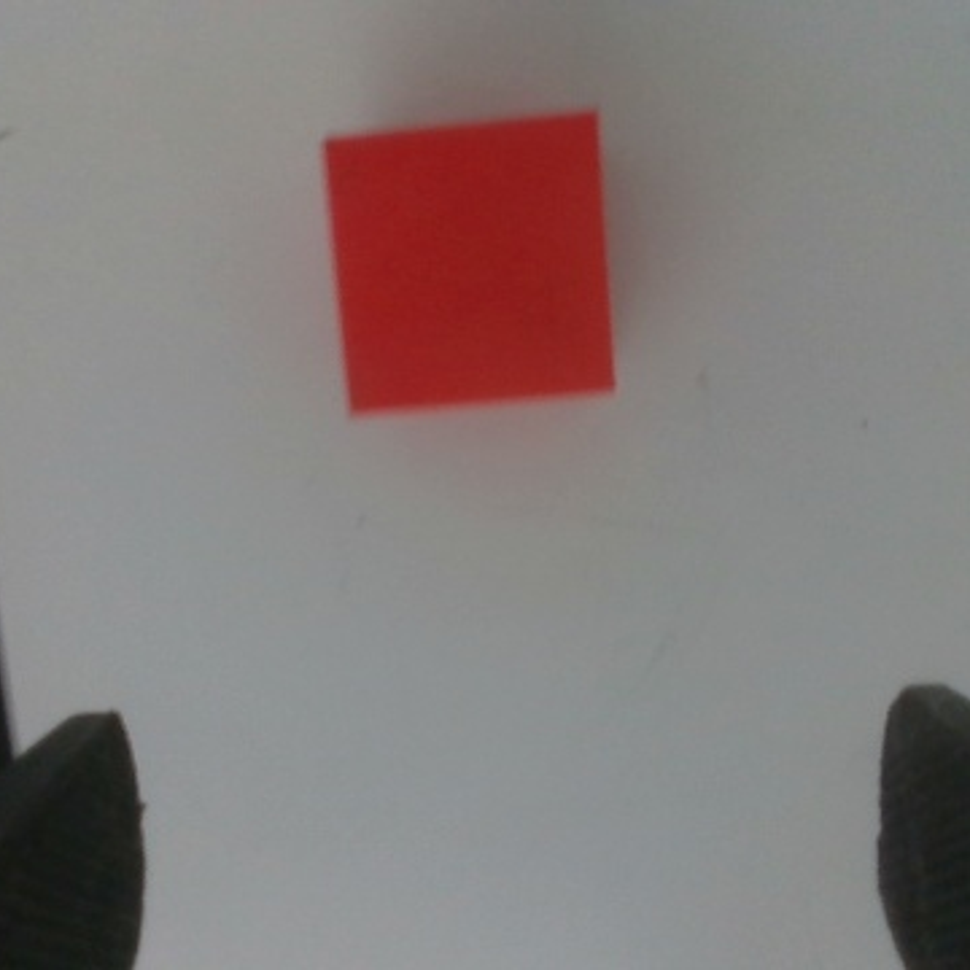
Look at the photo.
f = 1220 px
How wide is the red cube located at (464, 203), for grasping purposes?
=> roughly 4.7 cm
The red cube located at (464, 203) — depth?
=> roughly 21.3 cm
